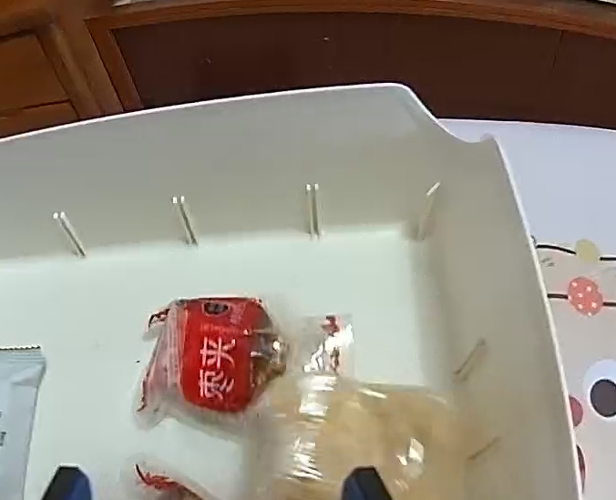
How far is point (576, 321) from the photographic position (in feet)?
0.794

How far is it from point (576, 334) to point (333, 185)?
0.433 feet

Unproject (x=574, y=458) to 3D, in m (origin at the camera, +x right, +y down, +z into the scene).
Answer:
(0.071, 0.050, 0.126)

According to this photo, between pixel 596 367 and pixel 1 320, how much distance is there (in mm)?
293

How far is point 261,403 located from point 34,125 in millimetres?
994

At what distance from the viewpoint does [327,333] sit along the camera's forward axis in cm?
21.3

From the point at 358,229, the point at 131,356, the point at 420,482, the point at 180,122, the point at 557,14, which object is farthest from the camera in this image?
the point at 557,14

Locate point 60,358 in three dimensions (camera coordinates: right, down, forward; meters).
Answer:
(-0.116, 0.050, 0.241)

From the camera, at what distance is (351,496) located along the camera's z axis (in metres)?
0.108

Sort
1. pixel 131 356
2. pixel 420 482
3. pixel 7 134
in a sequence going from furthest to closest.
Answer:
pixel 7 134 > pixel 131 356 > pixel 420 482

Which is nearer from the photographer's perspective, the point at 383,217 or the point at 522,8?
the point at 383,217

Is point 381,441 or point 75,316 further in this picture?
point 75,316

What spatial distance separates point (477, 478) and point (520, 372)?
0.053m

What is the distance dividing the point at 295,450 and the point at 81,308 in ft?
0.458

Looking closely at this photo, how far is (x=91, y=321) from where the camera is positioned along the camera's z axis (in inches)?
9.85

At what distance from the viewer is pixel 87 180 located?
0.745 feet

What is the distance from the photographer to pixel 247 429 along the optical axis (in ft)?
0.724

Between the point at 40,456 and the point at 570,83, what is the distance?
3.651ft

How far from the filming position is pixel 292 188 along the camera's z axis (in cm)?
24.3

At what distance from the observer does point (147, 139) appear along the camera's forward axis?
21.2cm

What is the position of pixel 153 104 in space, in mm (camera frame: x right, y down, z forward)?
(-320, -321, 1141)

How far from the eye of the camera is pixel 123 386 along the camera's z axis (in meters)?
0.233
